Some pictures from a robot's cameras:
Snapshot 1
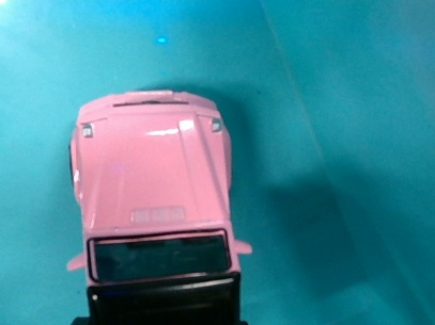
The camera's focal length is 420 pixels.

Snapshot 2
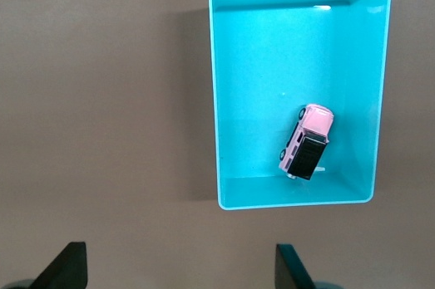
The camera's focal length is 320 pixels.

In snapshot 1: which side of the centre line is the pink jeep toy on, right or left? left
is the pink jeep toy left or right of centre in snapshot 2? right
